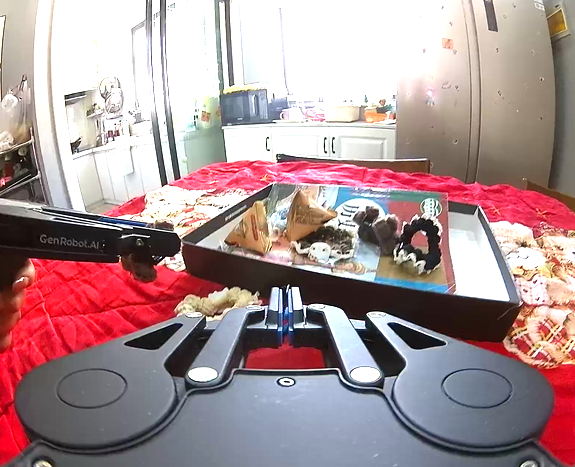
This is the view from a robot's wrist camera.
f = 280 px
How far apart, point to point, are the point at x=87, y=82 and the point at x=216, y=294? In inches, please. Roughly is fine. 164 inches
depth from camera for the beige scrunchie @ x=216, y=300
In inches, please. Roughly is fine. 9 inches
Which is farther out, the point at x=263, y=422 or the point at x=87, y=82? the point at x=87, y=82
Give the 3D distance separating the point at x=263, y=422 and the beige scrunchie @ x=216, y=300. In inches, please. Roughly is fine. 8 inches
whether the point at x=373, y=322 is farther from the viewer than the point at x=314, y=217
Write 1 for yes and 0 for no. 0
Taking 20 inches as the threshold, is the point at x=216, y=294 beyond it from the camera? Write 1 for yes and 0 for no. 0
